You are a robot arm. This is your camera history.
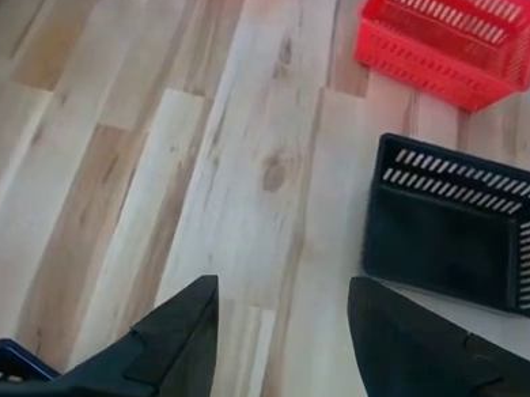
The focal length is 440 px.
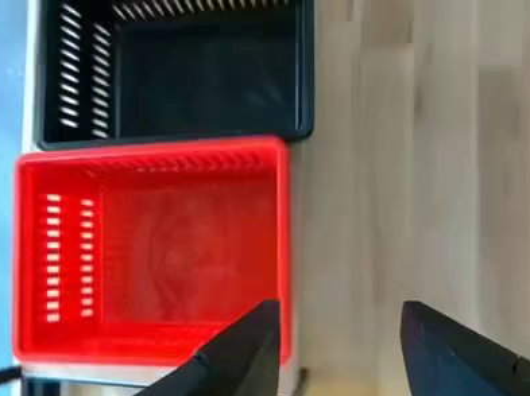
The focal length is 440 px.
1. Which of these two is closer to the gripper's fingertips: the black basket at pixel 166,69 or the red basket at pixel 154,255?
The red basket.
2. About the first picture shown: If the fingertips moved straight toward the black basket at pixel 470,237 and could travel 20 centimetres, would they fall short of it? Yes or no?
Yes.
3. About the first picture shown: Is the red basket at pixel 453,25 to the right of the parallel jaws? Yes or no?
Yes.
